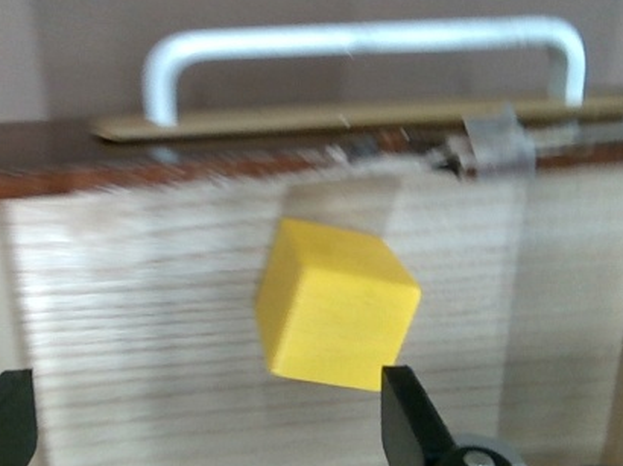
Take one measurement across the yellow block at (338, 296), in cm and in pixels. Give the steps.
Actual size ≈ 6.5 cm
Endpoints: (320, 381), (352, 231)
Apparent size = √((352 − 320)² + (381 − 231)²) = 153 px
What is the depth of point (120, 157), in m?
0.186
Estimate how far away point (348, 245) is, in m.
0.248
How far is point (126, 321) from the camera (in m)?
0.268
